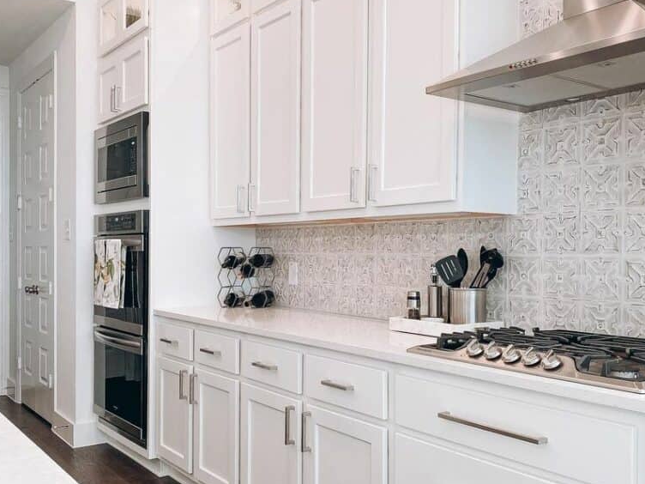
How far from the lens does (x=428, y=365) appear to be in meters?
1.90

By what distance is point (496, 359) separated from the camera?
1766 mm

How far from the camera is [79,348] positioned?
4062 millimetres

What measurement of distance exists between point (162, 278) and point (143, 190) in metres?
0.47

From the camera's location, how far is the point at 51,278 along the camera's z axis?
4.44m

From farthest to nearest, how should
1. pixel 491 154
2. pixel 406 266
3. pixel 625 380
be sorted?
pixel 406 266
pixel 491 154
pixel 625 380

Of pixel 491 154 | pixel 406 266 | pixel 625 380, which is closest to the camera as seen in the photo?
pixel 625 380

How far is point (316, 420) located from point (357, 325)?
523mm

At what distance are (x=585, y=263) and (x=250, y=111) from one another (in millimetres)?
1808

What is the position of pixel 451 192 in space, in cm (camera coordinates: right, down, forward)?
(43, -16, 226)

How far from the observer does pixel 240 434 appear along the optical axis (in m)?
2.75

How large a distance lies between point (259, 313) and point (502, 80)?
1.76 m

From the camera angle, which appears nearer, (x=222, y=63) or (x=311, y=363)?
(x=311, y=363)

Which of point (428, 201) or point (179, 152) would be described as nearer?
point (428, 201)

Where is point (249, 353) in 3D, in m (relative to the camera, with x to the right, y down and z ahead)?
(-0.29, 0.44, 2.71)

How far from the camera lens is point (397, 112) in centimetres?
247

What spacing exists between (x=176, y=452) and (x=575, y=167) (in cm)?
223

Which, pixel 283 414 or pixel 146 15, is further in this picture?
pixel 146 15

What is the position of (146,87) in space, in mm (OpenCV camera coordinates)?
(-908, -793, 3546)

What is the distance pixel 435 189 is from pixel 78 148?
2.56 m

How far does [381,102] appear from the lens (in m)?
2.53

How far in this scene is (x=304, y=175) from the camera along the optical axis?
2962mm

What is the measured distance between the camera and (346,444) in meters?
2.22
